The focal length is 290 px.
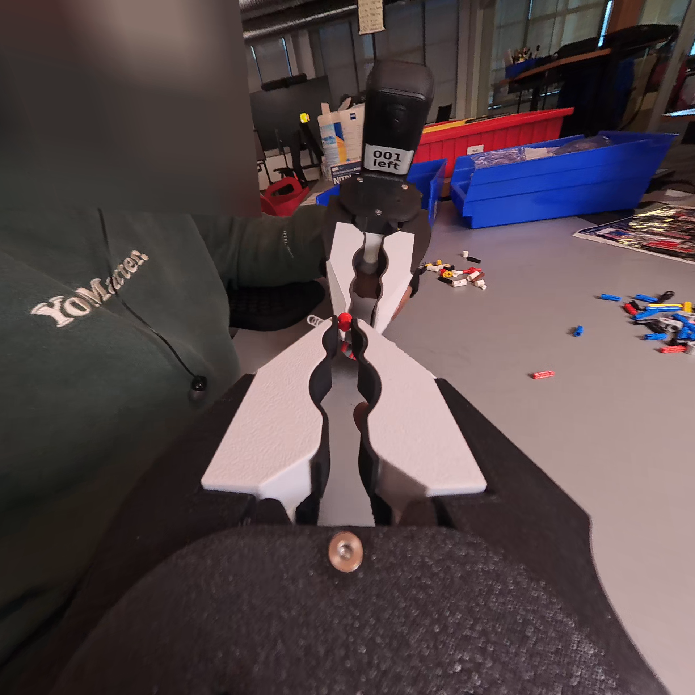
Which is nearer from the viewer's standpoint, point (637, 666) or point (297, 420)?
point (637, 666)

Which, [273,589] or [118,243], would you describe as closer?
[273,589]

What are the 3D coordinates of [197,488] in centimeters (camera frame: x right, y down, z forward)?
(-3.2, 3.0, 6.3)

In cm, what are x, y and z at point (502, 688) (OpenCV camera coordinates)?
(2.0, 4.3, 3.7)

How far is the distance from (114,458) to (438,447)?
234mm

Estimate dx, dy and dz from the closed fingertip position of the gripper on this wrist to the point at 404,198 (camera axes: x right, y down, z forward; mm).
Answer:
(50, -116, 102)

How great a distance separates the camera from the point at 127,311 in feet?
0.760

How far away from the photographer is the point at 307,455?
0.069 m

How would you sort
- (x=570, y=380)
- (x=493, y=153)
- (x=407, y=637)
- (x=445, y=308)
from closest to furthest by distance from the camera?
(x=407, y=637), (x=570, y=380), (x=445, y=308), (x=493, y=153)

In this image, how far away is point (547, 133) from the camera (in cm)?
73.7

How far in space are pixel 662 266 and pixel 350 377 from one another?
1.276 ft

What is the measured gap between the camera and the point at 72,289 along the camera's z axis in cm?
20.1

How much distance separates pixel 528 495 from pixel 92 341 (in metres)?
0.259

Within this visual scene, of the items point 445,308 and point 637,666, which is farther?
point 445,308

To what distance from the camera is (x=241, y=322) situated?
394 millimetres

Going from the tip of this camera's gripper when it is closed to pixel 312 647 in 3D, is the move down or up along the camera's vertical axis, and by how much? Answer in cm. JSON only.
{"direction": "down", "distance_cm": 5.6}

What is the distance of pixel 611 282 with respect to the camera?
0.334 metres

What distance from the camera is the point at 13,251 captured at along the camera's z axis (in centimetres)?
18.1

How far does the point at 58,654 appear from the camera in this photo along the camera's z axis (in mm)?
42

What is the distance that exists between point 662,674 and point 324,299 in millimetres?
402

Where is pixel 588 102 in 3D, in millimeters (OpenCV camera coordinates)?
(2176, -2205, 2629)

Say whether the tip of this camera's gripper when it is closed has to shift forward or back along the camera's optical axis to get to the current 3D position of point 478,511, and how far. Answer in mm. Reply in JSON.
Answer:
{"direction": "back", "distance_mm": 94}

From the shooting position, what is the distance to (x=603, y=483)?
169 mm

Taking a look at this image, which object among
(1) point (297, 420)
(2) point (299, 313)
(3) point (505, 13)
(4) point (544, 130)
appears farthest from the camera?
(3) point (505, 13)

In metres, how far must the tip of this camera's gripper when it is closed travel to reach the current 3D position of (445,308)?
0.233

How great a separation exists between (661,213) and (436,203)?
13.96 inches

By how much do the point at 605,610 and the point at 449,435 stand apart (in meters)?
0.038
